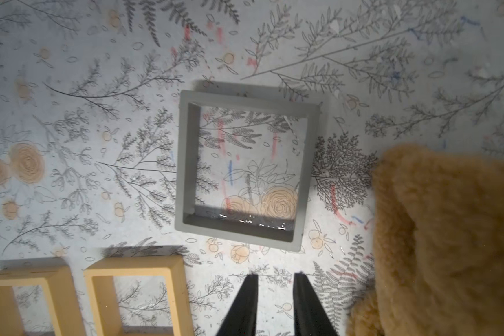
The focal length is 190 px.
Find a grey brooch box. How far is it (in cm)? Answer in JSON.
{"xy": [236, 231], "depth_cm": 16.8}
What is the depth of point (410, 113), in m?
0.15
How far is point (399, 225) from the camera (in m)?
0.12
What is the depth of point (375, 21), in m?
0.15
